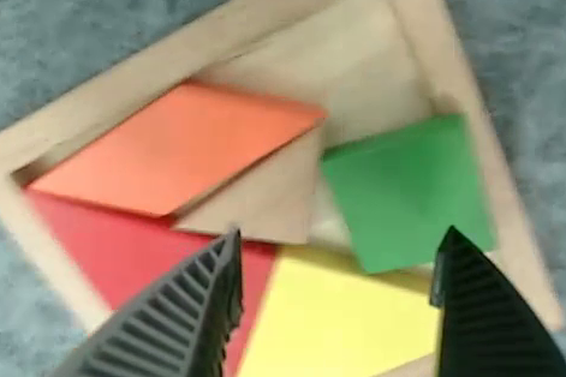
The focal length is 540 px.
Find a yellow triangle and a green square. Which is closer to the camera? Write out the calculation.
Yellow triangle: pixel (337, 325), depth ≈ 15.2 cm
Green square: pixel (404, 184), depth ≈ 12.9 cm
Comparison: 12.9 < 15.2
Answer: green square
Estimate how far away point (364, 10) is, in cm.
11.3
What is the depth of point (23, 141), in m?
0.13
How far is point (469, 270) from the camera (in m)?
0.11
